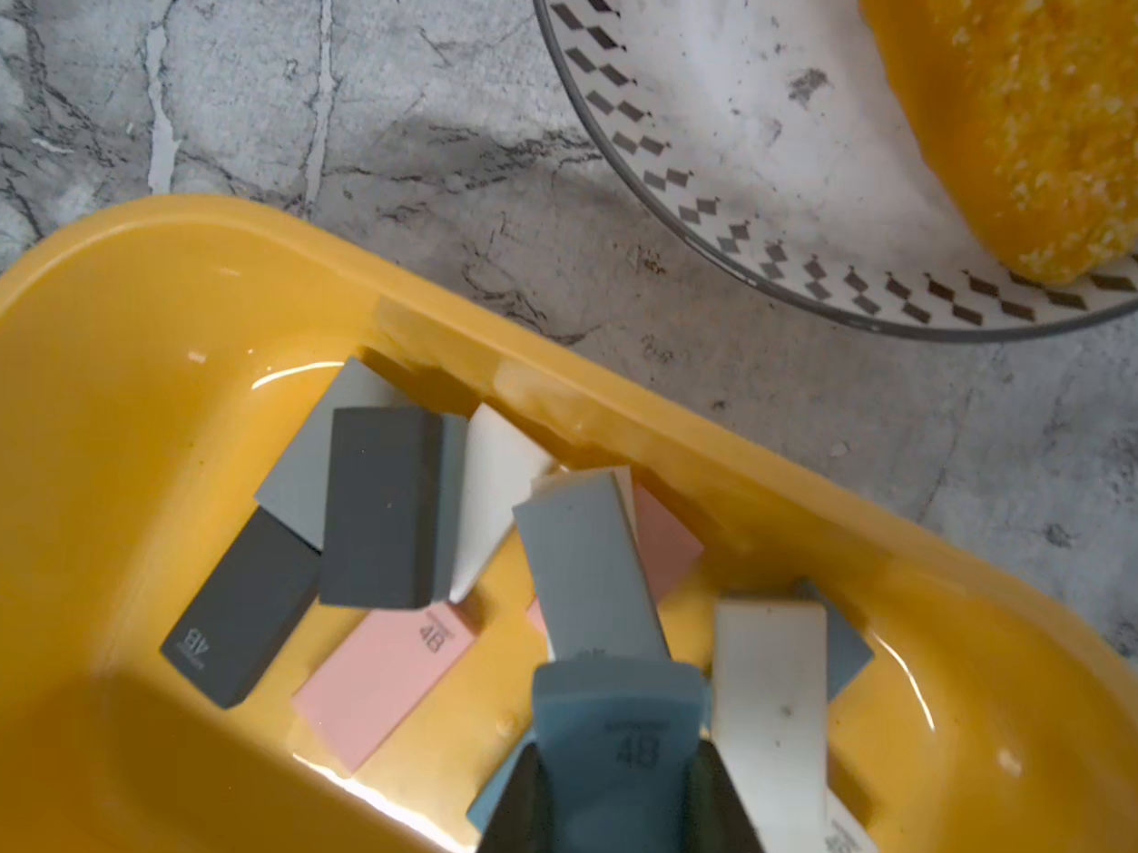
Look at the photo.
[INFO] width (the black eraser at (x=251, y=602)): 1.0 in
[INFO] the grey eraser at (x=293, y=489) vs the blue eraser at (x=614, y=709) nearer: the blue eraser
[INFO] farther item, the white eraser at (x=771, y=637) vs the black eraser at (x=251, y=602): the black eraser
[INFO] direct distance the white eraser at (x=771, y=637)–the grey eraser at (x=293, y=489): 5.1 in
